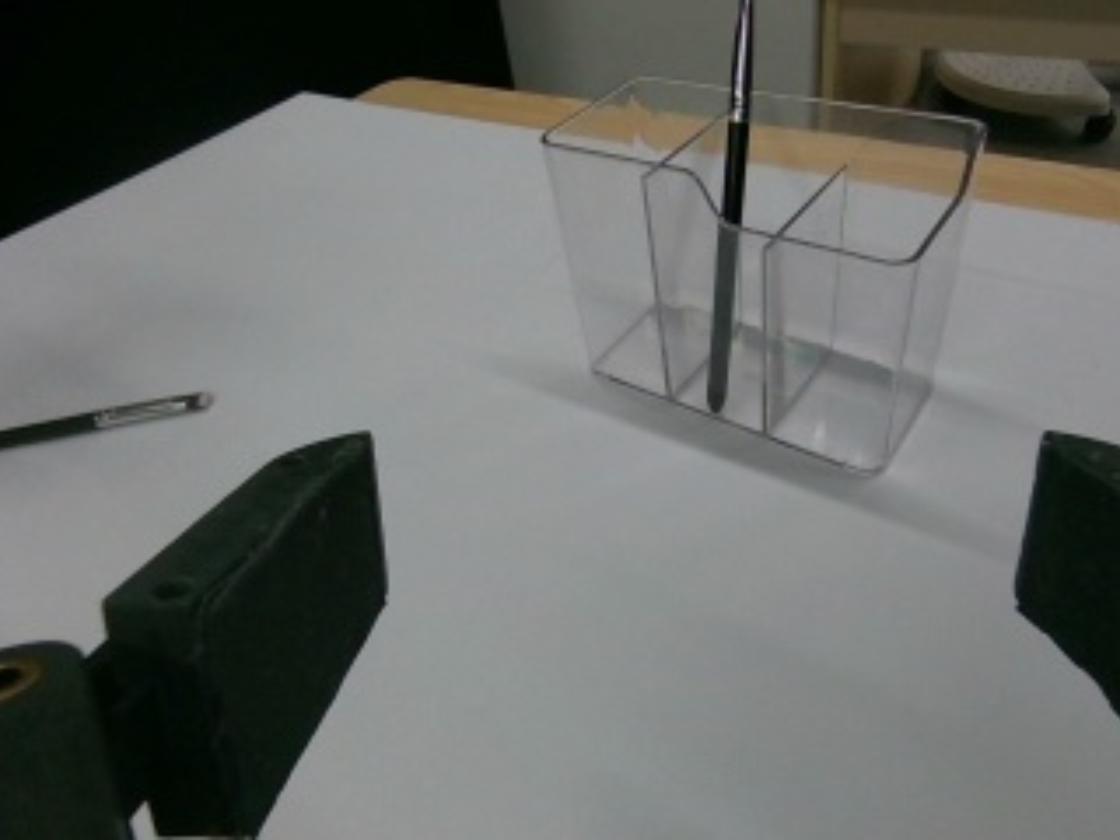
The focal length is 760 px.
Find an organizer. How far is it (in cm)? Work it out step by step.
Location: (806, 383)
Edge pixels: (705, 414), (772, 96)
Size in pixels = sqrt((772 - 705)**2 + (414 - 96)**2) = 325 px
Actual size ~ 11.3 cm
Distance from the camera = focal length * actual size / size in pixels = 760 * 11.3 / 325 = 26.4 cm
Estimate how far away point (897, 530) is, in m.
0.242
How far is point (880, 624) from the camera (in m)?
0.218
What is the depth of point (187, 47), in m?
1.244
